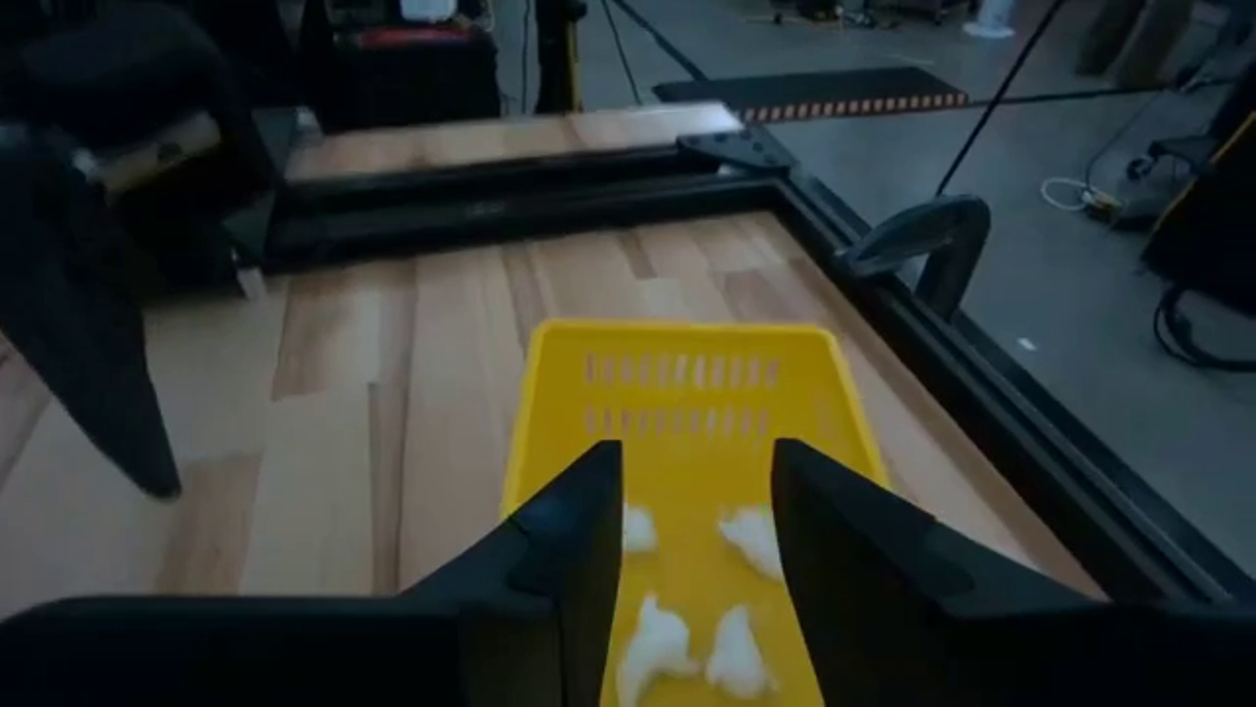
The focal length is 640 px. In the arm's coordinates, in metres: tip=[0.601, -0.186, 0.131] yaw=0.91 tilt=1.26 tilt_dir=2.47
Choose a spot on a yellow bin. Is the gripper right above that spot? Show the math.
Yellow bin: at (678, 421)
Where the gripper would land: below the image
Error right in the image ≈ 0.011 m
Error up in the image ≈ 0.113 m
Image right, in the arm's axes = (cos(yaw), sin(yaw)) = (cos(0.91), sin(0.91)) = (0.614, 0.790)
Image up, in the arm's axes = (-sin(yaw), cos(yaw)) = (-0.790, 0.614)
Move = error right * image right + error up * image up = 0.011 * (0.614, 0.790) + 0.113 * (-0.790, 0.614) = (-0.083, 0.078) m
New position = tip + move = (0.601, -0.186) + (-0.083, 0.078) = (0.518, -0.108) m
Length of the move = sqrt((-0.083)^2 + 0.078^2) = 0.114 m
Lined up (within 0.02 m)? 0.114 >= 0.02, so no
